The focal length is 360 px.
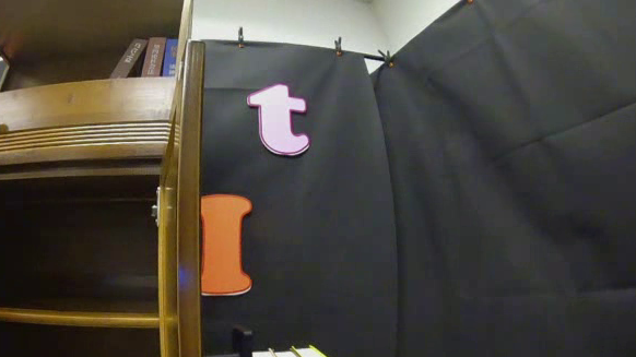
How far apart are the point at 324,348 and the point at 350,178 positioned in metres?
0.608

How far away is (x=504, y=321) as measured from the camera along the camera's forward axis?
72.6 centimetres

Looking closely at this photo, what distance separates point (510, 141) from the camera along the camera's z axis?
32.69 inches

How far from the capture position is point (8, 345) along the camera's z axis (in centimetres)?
52.5

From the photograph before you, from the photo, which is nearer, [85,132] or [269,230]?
[85,132]

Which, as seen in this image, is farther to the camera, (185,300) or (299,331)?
(299,331)

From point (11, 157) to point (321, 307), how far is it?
898mm

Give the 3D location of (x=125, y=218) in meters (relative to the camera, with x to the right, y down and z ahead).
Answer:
(-0.447, 0.095, 0.722)

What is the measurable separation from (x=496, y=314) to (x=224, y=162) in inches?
35.88

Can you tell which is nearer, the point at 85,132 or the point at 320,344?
the point at 85,132

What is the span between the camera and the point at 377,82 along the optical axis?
135.2 cm

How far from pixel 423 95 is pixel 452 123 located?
0.183 metres

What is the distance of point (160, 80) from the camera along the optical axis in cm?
48.0

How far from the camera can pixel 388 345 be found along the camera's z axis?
3.184ft

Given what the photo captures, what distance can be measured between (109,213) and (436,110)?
1.003m

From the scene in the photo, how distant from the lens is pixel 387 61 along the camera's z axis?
1.318 metres

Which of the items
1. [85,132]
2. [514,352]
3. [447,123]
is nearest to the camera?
[85,132]

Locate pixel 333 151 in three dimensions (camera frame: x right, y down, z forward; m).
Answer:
(0.055, -0.103, 1.160)

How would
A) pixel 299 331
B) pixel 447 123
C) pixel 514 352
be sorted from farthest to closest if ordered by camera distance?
pixel 447 123, pixel 299 331, pixel 514 352

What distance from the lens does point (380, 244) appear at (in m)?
1.082

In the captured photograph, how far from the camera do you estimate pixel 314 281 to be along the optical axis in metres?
0.990

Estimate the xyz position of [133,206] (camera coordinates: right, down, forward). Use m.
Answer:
(-0.430, 0.065, 0.738)

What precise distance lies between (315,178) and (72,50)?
88.6 cm
